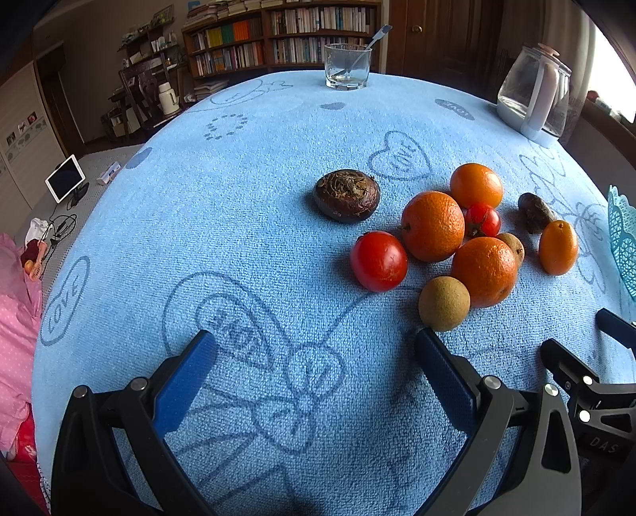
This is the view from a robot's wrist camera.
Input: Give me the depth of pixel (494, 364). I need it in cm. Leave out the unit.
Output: 9.6
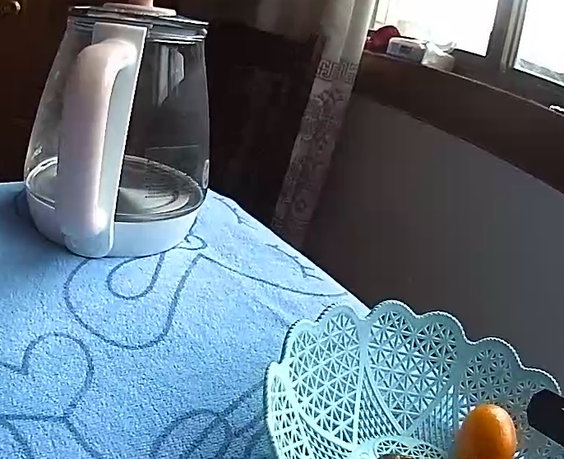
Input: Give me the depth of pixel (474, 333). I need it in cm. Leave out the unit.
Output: 84.8
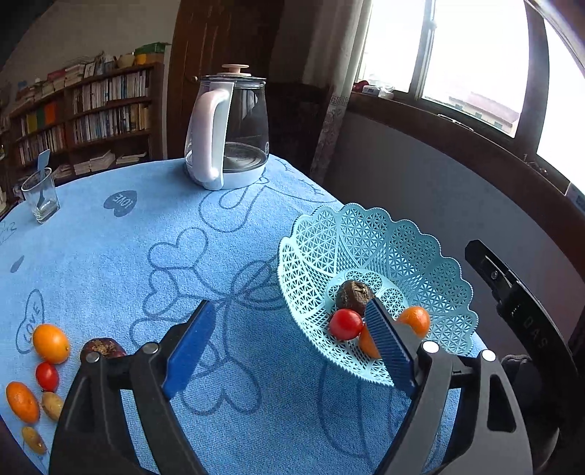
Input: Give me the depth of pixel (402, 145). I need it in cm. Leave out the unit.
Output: 73.5
